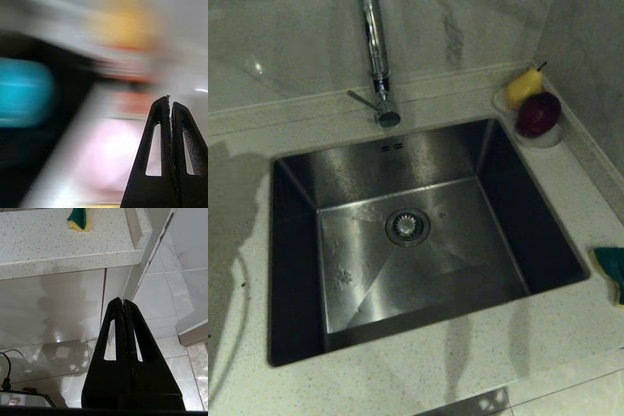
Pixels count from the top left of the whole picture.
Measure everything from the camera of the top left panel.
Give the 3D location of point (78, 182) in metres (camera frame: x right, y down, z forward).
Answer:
(-0.038, 0.120, 0.367)

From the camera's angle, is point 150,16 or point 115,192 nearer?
point 115,192

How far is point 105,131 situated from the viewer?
0.39 m

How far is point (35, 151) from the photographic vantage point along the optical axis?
40.1cm

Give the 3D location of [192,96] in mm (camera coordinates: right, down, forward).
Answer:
(154, -14, 388)

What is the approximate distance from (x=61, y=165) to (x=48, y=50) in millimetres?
222

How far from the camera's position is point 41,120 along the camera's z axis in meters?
0.42

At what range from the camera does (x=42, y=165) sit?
38.9 cm

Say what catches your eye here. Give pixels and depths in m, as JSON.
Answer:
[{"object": "pink bowl", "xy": [108, 152], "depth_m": 0.377}]

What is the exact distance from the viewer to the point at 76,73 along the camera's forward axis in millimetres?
449

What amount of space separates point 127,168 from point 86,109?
0.403 ft

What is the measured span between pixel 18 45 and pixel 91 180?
0.958 ft

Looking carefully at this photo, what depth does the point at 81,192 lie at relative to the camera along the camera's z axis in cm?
35.9

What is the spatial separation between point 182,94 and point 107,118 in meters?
0.14

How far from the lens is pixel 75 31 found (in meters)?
0.49

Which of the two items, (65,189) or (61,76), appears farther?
(61,76)

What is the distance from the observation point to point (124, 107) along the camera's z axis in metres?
0.40
